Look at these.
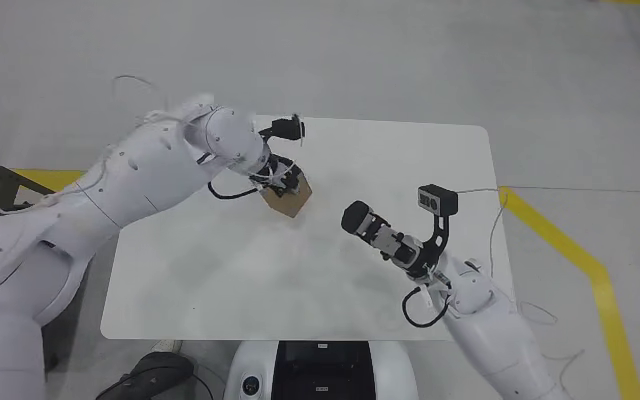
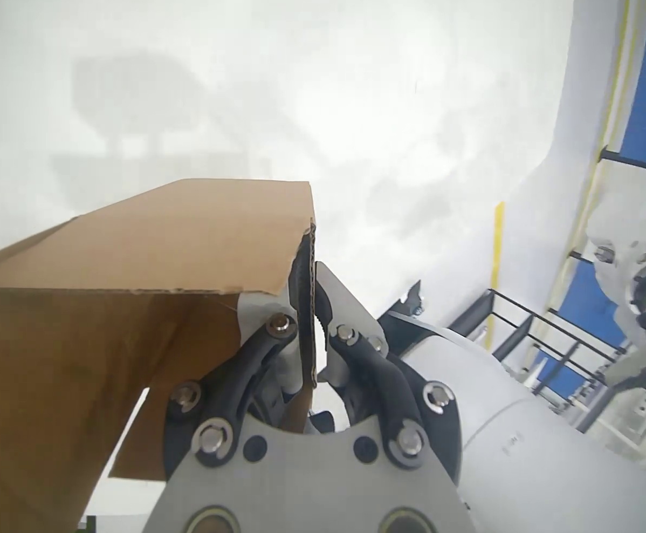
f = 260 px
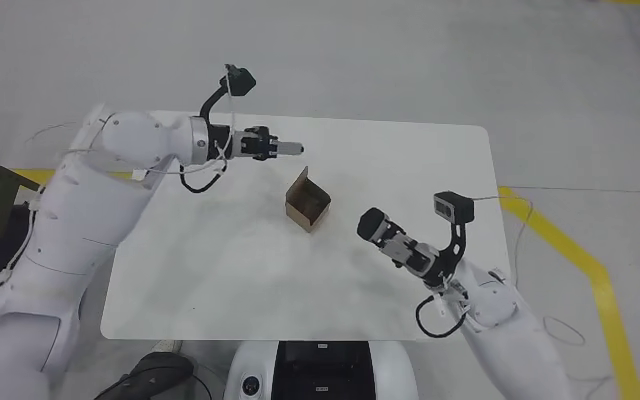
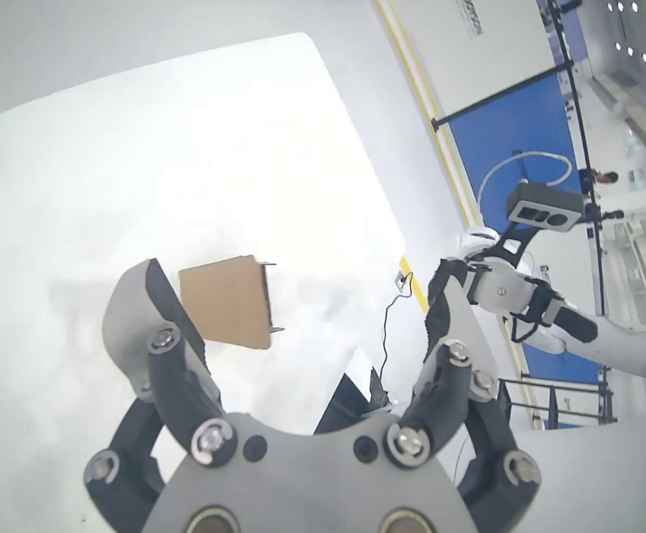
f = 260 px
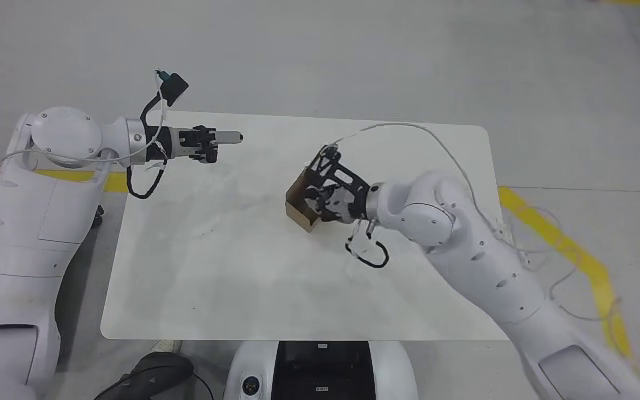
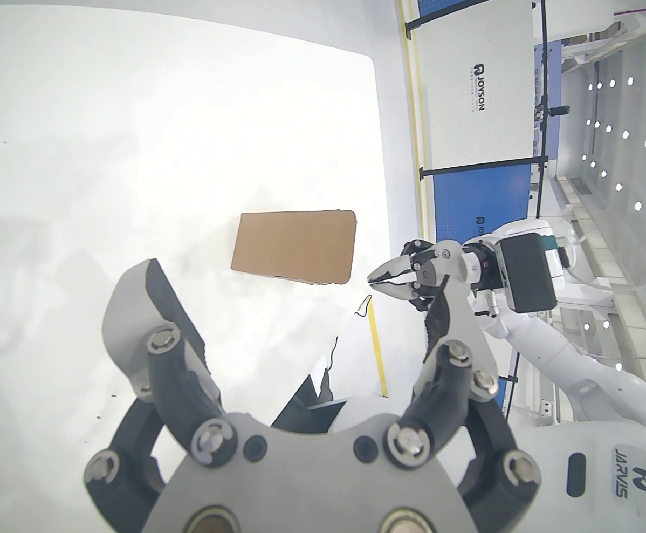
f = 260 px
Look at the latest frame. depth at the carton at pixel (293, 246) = 29.8 cm
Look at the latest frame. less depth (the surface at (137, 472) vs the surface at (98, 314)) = The surface at (137, 472)
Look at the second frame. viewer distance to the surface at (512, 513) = 33.0 cm
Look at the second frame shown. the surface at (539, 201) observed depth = 202.2 cm
